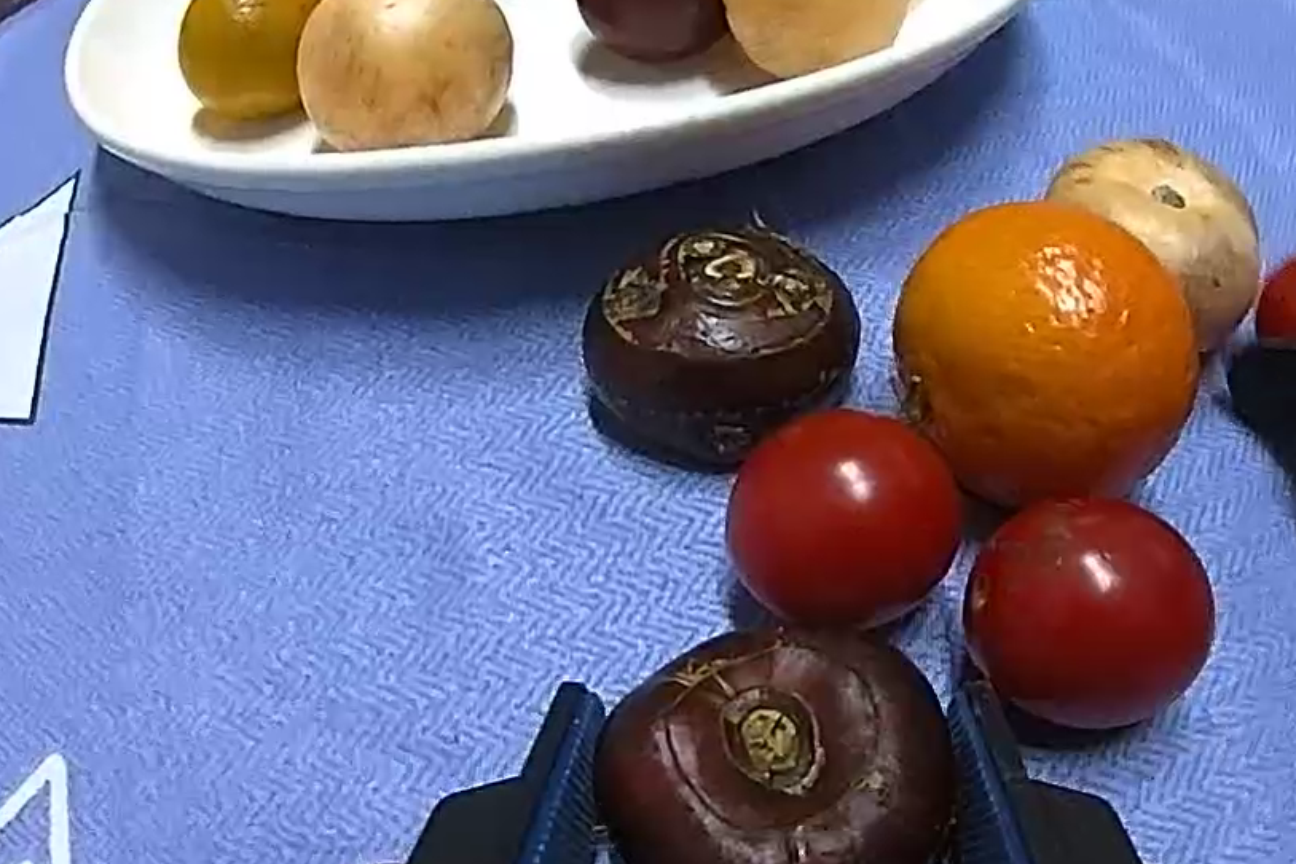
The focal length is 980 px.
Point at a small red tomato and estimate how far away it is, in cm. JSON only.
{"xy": [839, 509], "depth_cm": 11.9}
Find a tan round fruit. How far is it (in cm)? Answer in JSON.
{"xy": [405, 56], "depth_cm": 16.0}
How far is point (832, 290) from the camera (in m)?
0.151
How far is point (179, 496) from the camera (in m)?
0.147
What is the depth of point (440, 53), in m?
0.164
